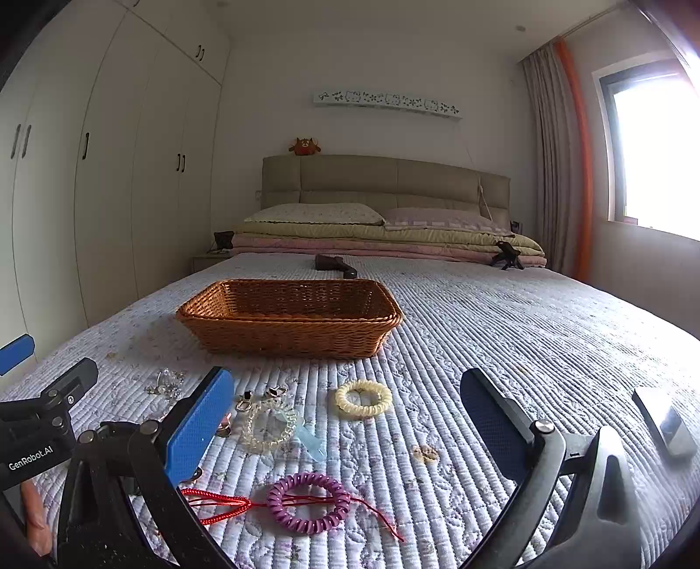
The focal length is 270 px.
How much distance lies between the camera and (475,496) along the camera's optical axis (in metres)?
0.135

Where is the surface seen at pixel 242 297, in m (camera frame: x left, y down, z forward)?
(0.186, 0.011, 0.449)

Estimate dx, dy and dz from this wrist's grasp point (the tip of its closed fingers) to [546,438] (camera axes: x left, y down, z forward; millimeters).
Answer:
(-57, 6, -76)

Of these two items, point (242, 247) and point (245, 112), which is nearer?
point (242, 247)

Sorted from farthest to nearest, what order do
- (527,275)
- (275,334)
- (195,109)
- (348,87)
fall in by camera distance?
(348,87) → (195,109) → (527,275) → (275,334)

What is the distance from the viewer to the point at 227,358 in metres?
0.315

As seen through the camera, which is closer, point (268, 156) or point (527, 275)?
point (527, 275)

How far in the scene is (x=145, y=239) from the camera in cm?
119.3

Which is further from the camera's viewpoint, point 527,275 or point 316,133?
point 316,133

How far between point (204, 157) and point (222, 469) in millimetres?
2179

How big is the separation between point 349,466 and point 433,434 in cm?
8.1

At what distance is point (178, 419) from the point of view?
6.4cm

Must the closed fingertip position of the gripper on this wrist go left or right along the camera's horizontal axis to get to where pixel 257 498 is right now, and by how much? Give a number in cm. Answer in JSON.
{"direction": "left", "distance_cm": 6.3}

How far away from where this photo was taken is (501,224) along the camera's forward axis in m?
1.764

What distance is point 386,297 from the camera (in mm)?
377

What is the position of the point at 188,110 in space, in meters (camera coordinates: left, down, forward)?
(1.111, -1.256, 1.309)

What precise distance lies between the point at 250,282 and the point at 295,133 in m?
1.795

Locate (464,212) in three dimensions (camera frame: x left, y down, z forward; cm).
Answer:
(-68.3, -46.7, 143.2)

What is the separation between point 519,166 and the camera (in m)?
1.794

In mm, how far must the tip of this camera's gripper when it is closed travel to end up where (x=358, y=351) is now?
200

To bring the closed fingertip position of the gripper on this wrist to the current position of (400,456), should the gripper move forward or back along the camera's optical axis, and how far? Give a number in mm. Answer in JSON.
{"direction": "forward", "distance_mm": 53}

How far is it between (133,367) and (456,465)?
37.6 centimetres

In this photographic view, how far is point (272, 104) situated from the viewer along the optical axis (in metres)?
1.699

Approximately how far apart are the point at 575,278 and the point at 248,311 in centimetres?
214.0

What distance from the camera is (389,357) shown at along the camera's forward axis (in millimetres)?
342

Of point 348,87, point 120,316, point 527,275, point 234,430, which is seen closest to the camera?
point 234,430

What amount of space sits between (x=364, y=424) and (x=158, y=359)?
27.7cm
